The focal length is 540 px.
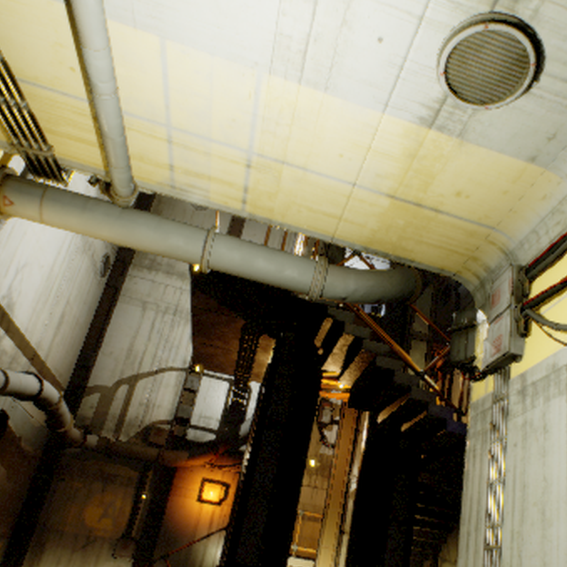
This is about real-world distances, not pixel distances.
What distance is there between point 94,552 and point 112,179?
13.1 meters

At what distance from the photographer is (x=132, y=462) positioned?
16.9m

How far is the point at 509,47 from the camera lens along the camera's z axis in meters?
4.46

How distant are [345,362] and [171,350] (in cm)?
916

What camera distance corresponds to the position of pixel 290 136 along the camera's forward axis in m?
5.92

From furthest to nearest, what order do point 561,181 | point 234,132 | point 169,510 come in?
point 169,510 > point 234,132 > point 561,181

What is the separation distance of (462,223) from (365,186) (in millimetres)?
1249

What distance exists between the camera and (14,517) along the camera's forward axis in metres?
15.2

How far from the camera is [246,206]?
23.2 feet

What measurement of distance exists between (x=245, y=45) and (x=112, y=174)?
2.37 meters

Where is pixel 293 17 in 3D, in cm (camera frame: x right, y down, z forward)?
(13, -211, 484)

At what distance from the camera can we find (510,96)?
478 cm

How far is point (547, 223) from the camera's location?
5724 mm

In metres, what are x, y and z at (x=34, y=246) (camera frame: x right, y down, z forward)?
(-5.59, -0.69, 13.41)

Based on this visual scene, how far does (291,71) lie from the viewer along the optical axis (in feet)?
17.3

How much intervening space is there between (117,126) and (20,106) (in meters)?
1.05

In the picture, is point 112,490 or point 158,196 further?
point 158,196

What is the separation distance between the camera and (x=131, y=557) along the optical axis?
15.3 metres

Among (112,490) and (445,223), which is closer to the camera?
(445,223)

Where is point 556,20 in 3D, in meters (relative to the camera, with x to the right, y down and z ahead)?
(2.10, -1.96, 4.26)

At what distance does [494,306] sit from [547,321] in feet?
3.94

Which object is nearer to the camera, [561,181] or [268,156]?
[561,181]

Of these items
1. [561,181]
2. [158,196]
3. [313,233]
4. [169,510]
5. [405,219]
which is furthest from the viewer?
[158,196]
